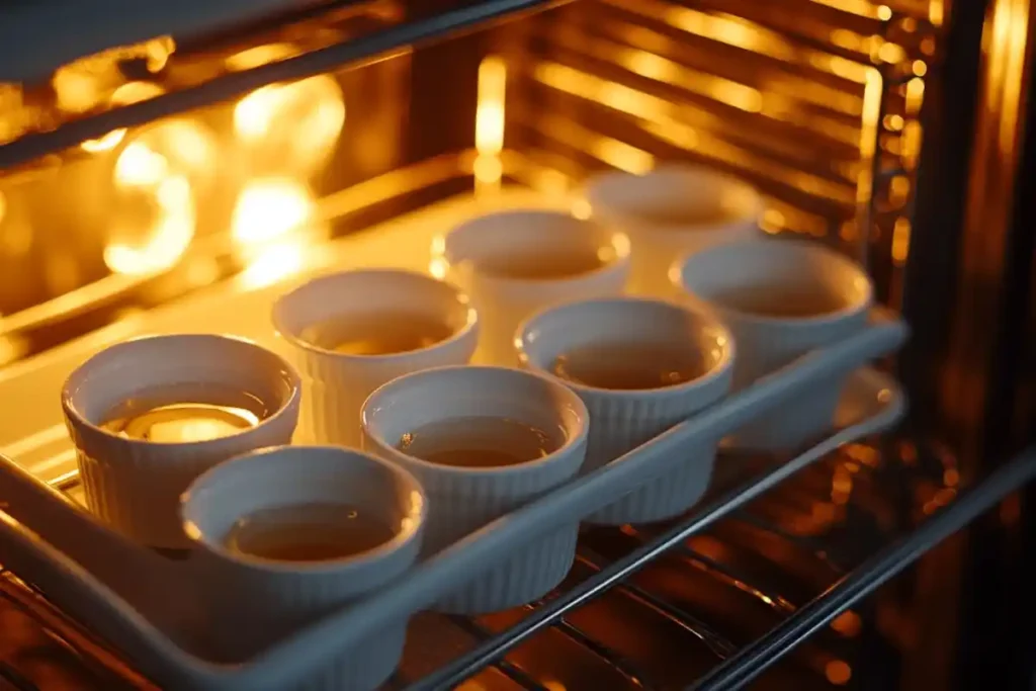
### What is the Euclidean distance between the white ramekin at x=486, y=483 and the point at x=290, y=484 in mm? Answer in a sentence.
The white ramekin at x=486, y=483 and the point at x=290, y=484 are 66 millimeters apart.

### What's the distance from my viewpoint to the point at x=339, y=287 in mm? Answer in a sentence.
The camera is separated from the point at x=339, y=287 by 868 millimeters.

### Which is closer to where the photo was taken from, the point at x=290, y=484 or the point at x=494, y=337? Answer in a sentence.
Between the point at x=494, y=337 and the point at x=290, y=484, the nearer to the camera turns out to be the point at x=290, y=484.

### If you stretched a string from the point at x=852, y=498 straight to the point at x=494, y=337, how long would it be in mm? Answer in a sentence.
A straight line from the point at x=852, y=498 to the point at x=494, y=337 would be 191 millimeters long.

